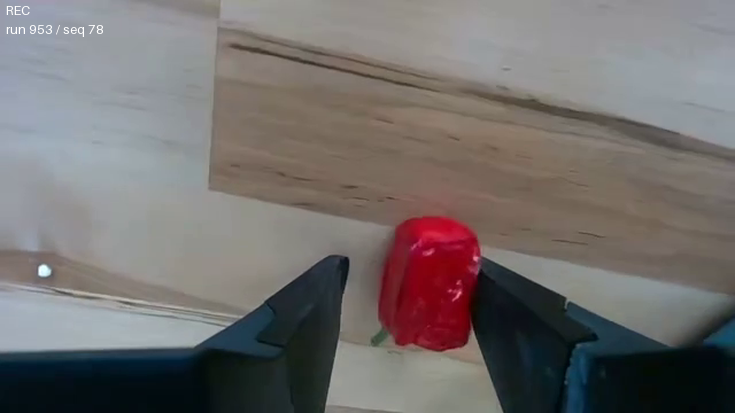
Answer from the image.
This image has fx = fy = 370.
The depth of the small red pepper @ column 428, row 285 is 9.3 cm.
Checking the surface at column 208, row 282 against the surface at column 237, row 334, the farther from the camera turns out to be the surface at column 208, row 282.
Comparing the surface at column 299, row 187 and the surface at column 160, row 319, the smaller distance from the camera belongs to the surface at column 299, row 187.
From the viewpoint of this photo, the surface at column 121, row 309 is 11.0 cm away.
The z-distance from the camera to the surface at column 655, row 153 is 9.2 cm.
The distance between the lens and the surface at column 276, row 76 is 7.8 cm.
